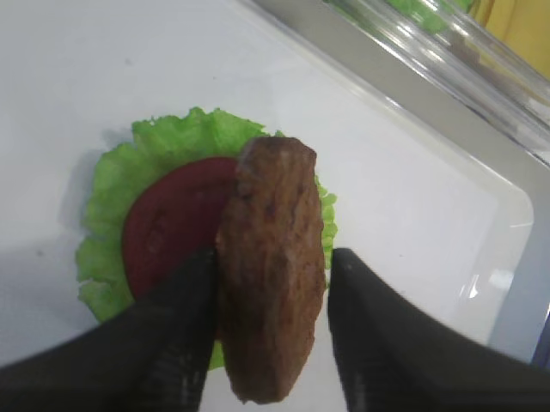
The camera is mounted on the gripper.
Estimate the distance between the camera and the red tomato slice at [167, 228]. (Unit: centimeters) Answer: 17.8 cm
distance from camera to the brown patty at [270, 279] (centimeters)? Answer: 11.1 cm
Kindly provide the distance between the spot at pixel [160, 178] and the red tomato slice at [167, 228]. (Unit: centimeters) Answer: 2.2 cm
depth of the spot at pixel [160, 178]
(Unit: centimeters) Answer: 18.1 cm
